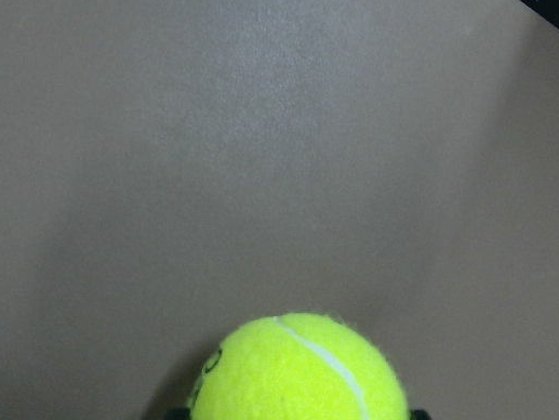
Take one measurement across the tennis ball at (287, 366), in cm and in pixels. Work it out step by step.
Physical span ≈ 5.8 cm
Edges: (203, 366), (389, 366)
Span in pixels = 389 - 203 = 186 px
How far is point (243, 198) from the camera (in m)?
0.220
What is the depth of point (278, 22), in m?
0.239
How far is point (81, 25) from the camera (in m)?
0.215
